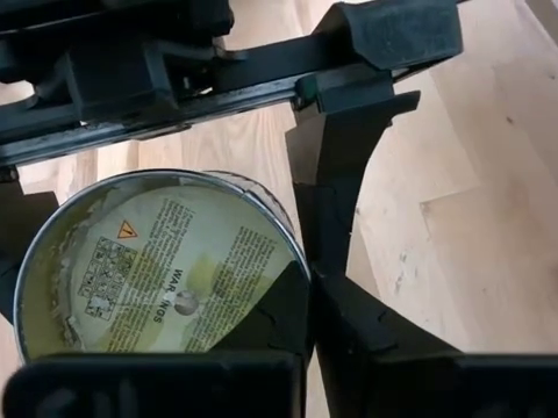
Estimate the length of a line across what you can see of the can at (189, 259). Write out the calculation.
True size ≈ 7.9 cm
Edge pixels: (20, 269), (302, 253)
Size in pixels = sqrt((302 - 20)^2 + (269 - 253)^2) = 282 px
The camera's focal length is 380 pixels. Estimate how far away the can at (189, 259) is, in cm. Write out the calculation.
Depth = focal length * true size / size in pixels = 380 * 7.9 / 282 = 10.6 cm
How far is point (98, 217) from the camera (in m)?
0.114
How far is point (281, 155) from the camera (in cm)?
33.6
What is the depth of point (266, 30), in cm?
40.0
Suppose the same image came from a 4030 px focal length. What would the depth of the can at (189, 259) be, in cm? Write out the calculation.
Depth = focal length * true size / size in pixels = 4030 * 7.9 / 282 = 112.9 cm
